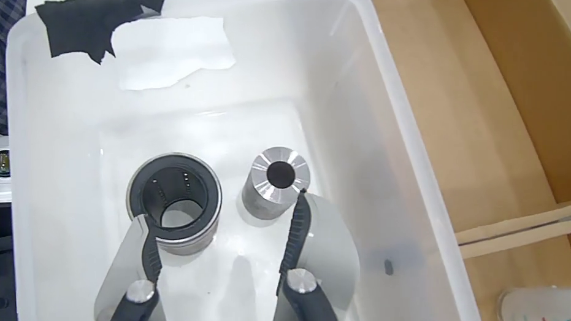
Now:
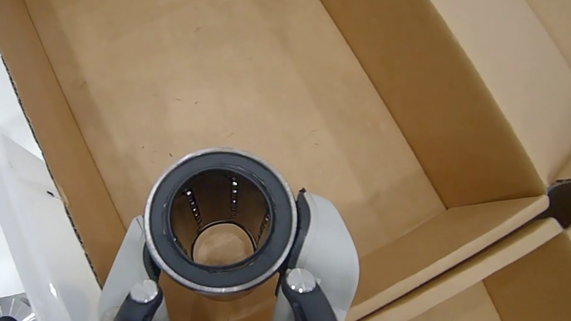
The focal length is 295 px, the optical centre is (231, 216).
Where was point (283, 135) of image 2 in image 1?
[455, 117]
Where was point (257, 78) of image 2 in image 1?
[441, 74]
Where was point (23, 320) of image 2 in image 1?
[296, 166]
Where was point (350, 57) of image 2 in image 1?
[502, 82]
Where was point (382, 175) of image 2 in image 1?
[518, 166]
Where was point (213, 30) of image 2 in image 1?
[413, 33]
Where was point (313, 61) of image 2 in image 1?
[478, 76]
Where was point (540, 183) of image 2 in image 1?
out of view
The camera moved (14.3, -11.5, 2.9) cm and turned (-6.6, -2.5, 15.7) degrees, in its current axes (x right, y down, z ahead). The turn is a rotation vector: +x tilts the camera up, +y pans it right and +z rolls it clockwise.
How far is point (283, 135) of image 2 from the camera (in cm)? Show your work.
Same point in image 1: (455, 117)
Lens distortion: too large to triangulate
Estimated depth ~ 20.1 cm
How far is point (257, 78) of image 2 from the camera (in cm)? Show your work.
Same point in image 1: (441, 74)
Lens distortion: too large to triangulate
Estimated depth ~ 20.6 cm
